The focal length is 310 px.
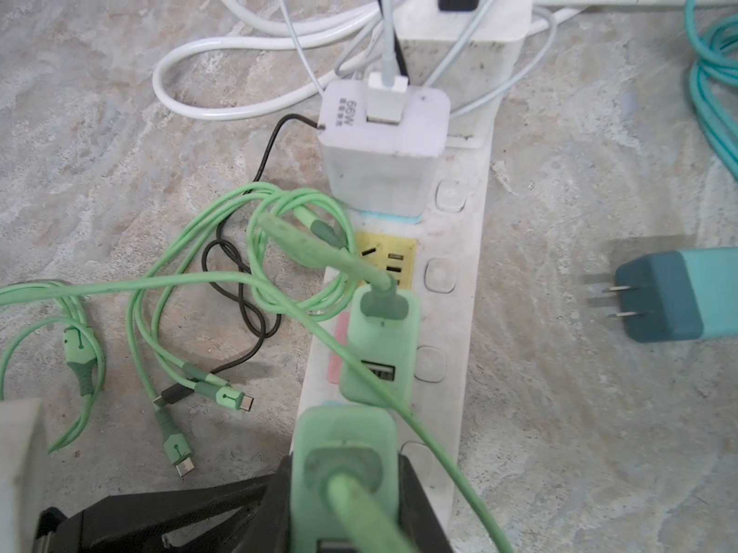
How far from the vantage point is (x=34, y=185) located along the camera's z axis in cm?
22.3

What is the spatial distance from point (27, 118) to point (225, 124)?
0.551 feet

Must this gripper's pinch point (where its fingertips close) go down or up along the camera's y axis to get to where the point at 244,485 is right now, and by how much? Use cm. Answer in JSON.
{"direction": "down", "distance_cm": 3.6}

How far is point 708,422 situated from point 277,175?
0.279 m

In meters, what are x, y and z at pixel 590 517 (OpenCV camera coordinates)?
(0.112, 0.115, 0.159)

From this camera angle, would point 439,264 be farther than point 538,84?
No

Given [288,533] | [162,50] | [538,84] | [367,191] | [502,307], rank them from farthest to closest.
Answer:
[162,50] → [538,84] → [502,307] → [367,191] → [288,533]

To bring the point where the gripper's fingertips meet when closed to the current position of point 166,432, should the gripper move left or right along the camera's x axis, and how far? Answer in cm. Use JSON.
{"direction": "left", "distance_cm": 11.1}

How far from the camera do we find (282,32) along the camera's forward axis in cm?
24.3

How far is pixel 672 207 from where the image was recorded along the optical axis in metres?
0.199

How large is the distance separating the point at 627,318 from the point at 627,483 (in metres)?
0.079

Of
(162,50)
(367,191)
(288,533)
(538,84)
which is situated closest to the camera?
(288,533)

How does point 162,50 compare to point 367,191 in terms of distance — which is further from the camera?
point 162,50

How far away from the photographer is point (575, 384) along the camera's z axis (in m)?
0.176

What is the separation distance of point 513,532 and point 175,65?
369 millimetres

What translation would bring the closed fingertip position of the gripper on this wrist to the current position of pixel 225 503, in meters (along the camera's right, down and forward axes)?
(-0.058, 0.040, 0.041)

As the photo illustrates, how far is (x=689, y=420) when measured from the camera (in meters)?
0.170

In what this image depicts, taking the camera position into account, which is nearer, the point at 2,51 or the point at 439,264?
the point at 439,264

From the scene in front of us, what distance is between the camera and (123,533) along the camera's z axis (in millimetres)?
110

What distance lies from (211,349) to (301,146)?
14.1cm

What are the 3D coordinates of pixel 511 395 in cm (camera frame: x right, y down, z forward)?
(7.8, 6.3, 17.5)

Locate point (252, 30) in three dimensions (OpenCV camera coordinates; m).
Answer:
(-0.093, -0.179, 0.250)

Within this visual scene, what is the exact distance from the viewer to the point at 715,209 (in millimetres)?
198

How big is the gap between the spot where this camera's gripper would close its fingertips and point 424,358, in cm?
6.7

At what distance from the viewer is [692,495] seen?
161 millimetres

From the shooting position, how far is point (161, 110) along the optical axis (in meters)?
0.234

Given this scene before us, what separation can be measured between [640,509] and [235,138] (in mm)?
317
